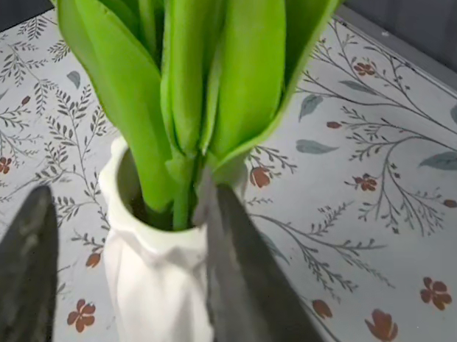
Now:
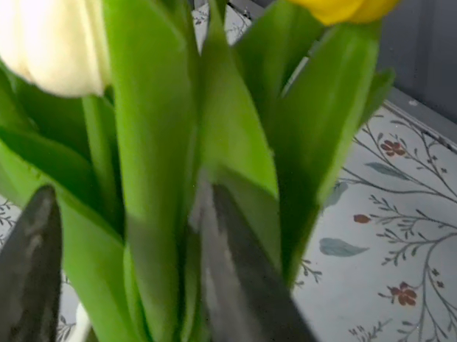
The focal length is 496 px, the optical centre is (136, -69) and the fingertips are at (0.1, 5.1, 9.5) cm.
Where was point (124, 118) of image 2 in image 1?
out of view
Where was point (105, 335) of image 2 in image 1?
[139, 152]
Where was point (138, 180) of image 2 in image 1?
[188, 3]
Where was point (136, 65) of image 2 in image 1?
out of view
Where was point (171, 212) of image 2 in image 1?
[203, 37]
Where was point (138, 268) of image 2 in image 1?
[175, 85]
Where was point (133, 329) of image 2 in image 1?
[165, 141]
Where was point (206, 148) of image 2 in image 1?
out of view
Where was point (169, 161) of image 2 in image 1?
out of view
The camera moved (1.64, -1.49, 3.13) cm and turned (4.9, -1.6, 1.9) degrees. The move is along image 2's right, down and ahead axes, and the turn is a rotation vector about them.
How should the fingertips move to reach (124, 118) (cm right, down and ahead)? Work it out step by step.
Same point in image 1: out of view, so can't triangulate
Depth ≈ 8.4 cm
Right of the camera ≈ -0.2 cm
Down from the camera ≈ 3.0 cm
From the fingertips = (right, down, depth) − fingertips = (-0.2, 3.0, 8.4) − (0.1, 5.1, 9.5) = (-0.3, -2.1, -1.1) cm
Between the fingers? no
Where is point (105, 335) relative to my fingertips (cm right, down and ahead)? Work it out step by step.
Same point in image 1: (139, 152)
Lens distortion: small
Corrected for the turn = (139, 152) rotated by (-4.9, 1.6, -1.9) degrees = (162, 205)
Parallax in y = 205 − 335 = -130 px
Pixels from centre = 205 − (-69) = 274 px
Depth = (focal length × move down − pixels from centre × move ahead) ÷ parallax = (496 × (-1.49) − 274 × 3.13) ÷ (-130) = (-739.04 − 857.62) ÷ (-130) = -1596.66 ÷ (-130) = 12.3 cm
Right of the camera ≈ -0.8 cm
Down from the camera ≈ 9.4 cm
From the fingertips = (right, down, depth) − fingertips = (-0.8, 9.4, 12.3) − (0.1, 5.1, 9.5) = (-0.9, 4.3, 2.8) cm
Between the fingers? no
